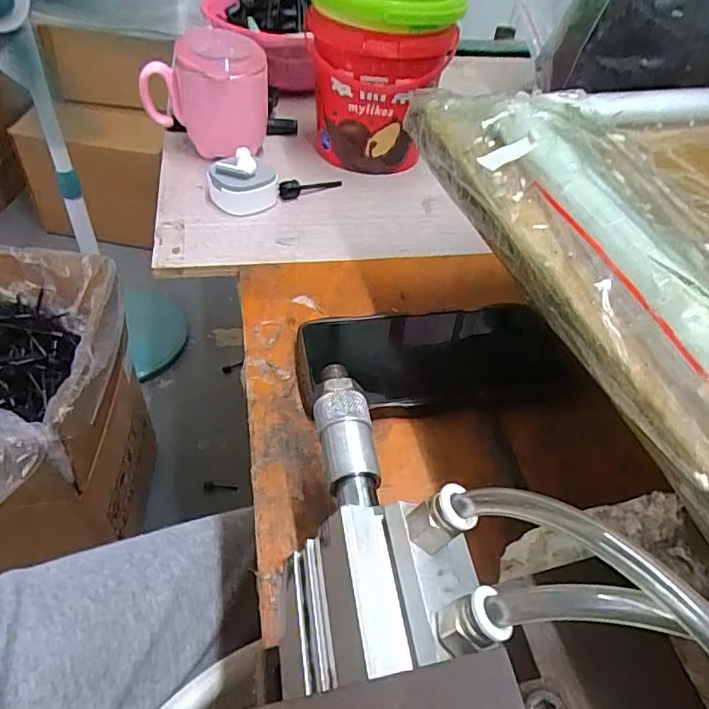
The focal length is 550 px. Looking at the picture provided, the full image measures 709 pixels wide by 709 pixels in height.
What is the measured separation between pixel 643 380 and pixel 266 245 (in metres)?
0.325

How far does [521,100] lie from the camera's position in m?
0.274

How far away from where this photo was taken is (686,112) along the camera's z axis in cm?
31.1

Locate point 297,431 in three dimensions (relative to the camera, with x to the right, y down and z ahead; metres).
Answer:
(-0.032, 0.044, 0.312)

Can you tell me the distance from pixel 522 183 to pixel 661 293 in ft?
0.307

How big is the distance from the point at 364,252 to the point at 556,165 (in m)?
0.221

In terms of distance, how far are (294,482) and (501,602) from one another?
0.157 m

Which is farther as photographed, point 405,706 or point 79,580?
point 79,580

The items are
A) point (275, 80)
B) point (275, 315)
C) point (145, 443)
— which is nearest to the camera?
point (275, 315)

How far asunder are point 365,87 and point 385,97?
1.9cm

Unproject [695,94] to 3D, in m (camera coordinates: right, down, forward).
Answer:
(0.196, -0.150, 0.316)

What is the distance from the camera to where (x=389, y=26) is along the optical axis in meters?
0.431

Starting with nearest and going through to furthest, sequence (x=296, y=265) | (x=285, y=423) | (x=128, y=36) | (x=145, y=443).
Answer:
(x=285, y=423)
(x=296, y=265)
(x=145, y=443)
(x=128, y=36)

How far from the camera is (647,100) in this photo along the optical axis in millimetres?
307

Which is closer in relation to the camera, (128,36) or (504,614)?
(504,614)

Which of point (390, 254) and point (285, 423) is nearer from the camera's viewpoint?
point (285, 423)

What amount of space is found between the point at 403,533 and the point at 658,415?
83 mm

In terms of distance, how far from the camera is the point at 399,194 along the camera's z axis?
20.12 inches

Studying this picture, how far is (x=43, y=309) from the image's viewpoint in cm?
85.9

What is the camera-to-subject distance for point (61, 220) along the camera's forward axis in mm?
1605

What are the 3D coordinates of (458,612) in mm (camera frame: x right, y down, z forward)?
(29, 70, 150)

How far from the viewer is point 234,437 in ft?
3.824

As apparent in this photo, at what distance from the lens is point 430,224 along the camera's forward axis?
47.1cm
